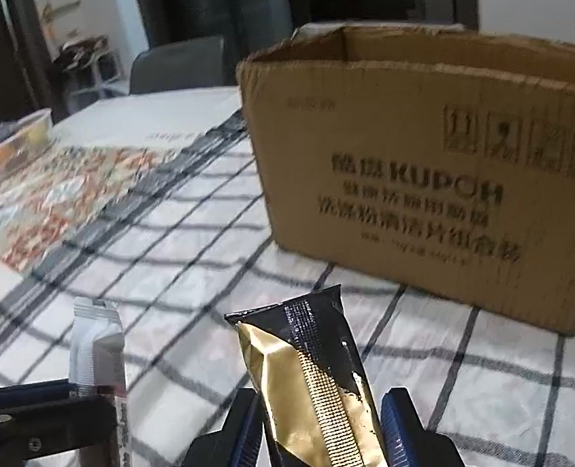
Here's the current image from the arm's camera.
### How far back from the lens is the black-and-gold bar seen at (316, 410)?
Judging by eye, the black-and-gold bar seen at (316, 410) is 10.9 centimetres from the camera.

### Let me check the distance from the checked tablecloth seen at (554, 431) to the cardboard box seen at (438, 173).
The segment joining the checked tablecloth seen at (554, 431) and the cardboard box seen at (438, 173) has a length of 15.3 centimetres.

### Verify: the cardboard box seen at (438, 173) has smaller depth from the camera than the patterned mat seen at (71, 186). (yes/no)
yes

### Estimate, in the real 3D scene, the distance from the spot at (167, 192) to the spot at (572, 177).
Taking depth into account, the spot at (167, 192) and the spot at (572, 177) are 42.1 centimetres apart.

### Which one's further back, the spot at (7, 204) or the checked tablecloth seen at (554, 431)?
Of the spot at (7, 204) and the checked tablecloth seen at (554, 431), the one farther from the camera is the spot at (7, 204).

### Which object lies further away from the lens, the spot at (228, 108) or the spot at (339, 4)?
Of the spot at (228, 108) and the spot at (339, 4), the one with the larger depth is the spot at (339, 4).

